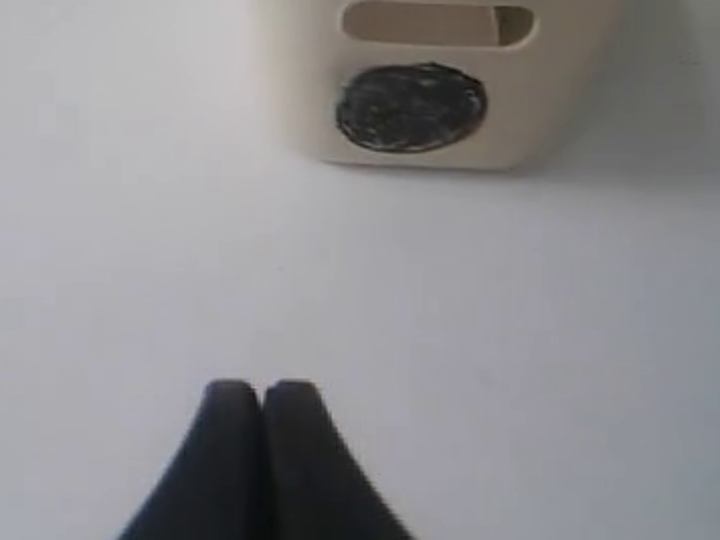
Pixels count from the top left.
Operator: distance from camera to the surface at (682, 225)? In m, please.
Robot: 0.490 m
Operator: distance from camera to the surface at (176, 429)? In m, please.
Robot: 0.405 m
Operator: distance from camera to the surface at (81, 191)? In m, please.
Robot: 0.463 m
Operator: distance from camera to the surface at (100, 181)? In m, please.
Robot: 0.467 m
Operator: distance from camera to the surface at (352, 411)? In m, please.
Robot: 0.419 m
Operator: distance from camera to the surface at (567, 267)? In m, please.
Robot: 0.470 m
